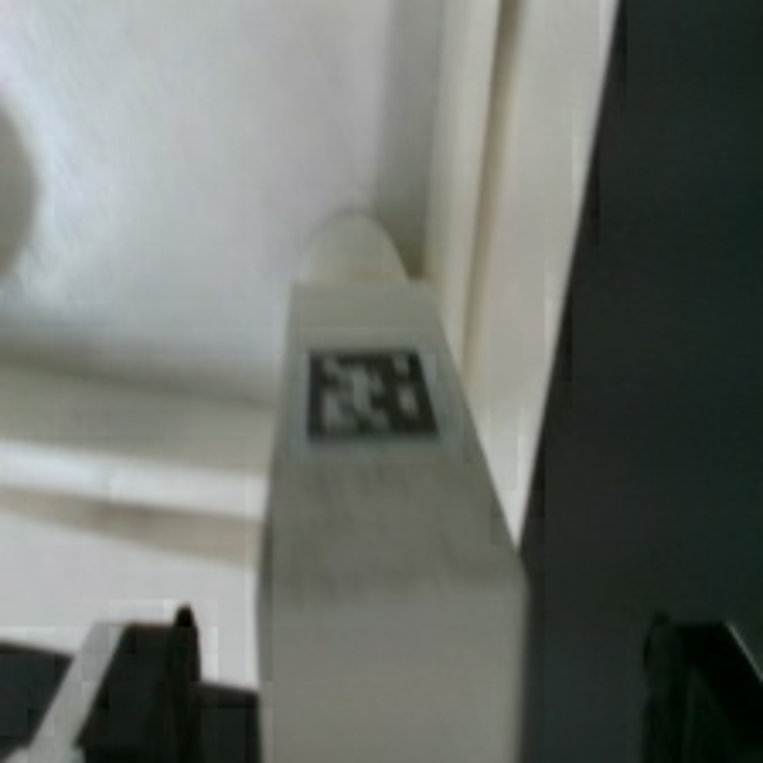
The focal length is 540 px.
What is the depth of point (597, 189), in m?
0.16
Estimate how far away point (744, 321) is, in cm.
17.0
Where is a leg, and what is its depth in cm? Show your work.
Pixel: (383, 512)
Edges: (270, 488), (492, 488)
Apparent size = 492 - 270 = 222 px
Actual size ≈ 3.1 cm
Depth = focal length * actual size / apparent size = 540 * 3.1 / 222 = 7.5 cm
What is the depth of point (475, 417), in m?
0.13
